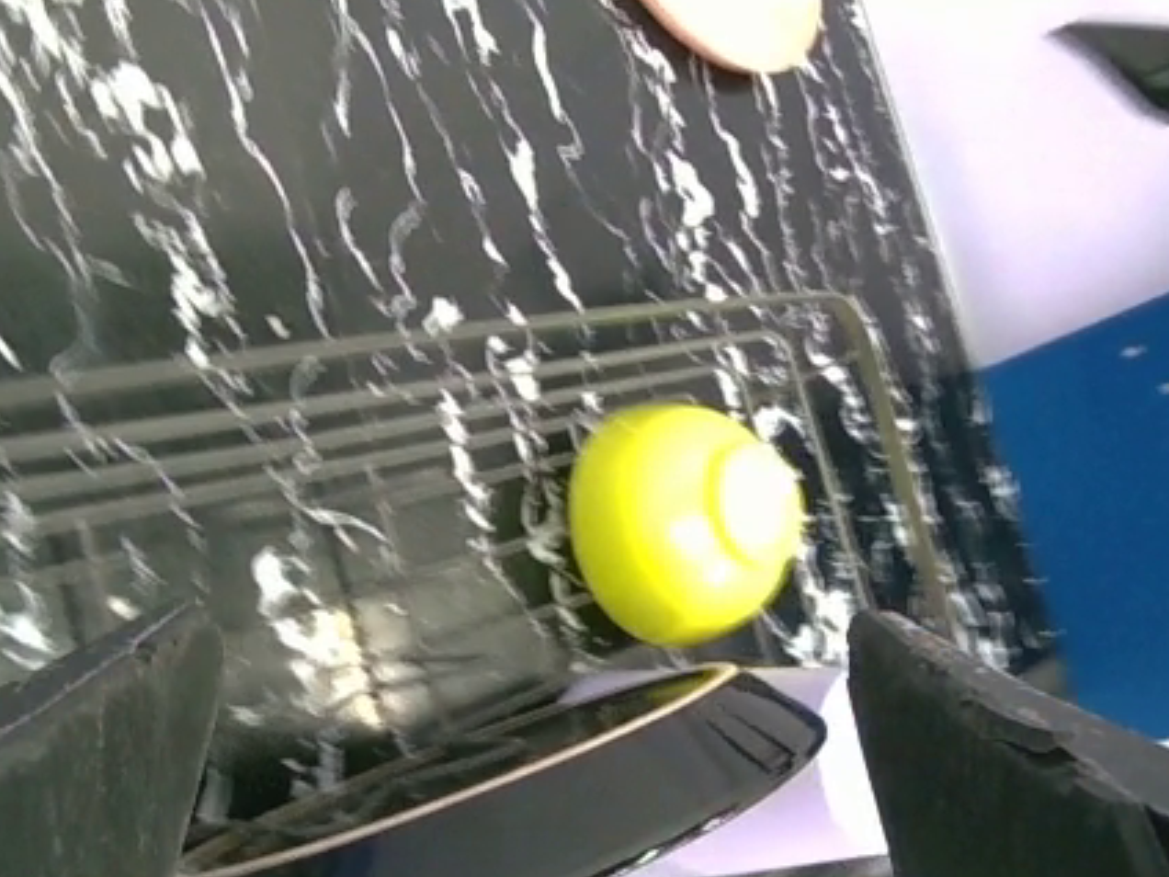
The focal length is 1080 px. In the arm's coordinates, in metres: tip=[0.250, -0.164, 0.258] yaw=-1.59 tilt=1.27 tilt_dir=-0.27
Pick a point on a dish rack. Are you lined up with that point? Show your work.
Dish rack: at (357, 348)
Where the gripper would land, going straight down: (33, 729)
Gap right in the image ~ 0.101 m
Gap up in the image ~ 0.161 m
Image right, in the arm's axes = (cos(yaw), sin(yaw)) = (cos(-1.59), sin(-1.59)) = (-0.019, -1.000)
Image up, in the arm's axes = (-sin(yaw), cos(yaw)) = (1.000, -0.019)
Move = gap right * image right + gap up * image up = 0.101 * (-0.019, -1.000) + 0.161 * (1.000, -0.019) = (0.159, -0.104) m
New position = tip + move = (0.250, -0.164) + (0.159, -0.104) = (0.409, -0.268) m
Distance to move = sqrt(0.159**2 + (-0.104)**2) = 0.190 m
Lined up (within 0.02 m)? 0.190 >= 0.02, so no
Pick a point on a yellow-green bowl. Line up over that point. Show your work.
Yellow-green bowl: at (685, 522)
Where the gripper would land, going straight down: (33, 729)
Gap right in the image ~ 0.218 m
Gap up in the image ~ 0.094 m
Image right, in the arm's axes = (cos(yaw), sin(yaw)) = (cos(-1.59), sin(-1.59)) = (-0.019, -1.000)
Image up, in the arm's axes = (-sin(yaw), cos(yaw)) = (1.000, -0.019)
Move = gap right * image right + gap up * image up = 0.218 * (-0.019, -1.000) + 0.094 * (1.000, -0.019) = (0.090, -0.220) m
New position = tip + move = (0.250, -0.164) + (0.090, -0.220) = (0.340, -0.384) m
Distance to move = sqrt(0.090**2 + (-0.220)**2) = 0.238 m
Lined up before moving (within 0.02 m)? 0.238 >= 0.02, so no
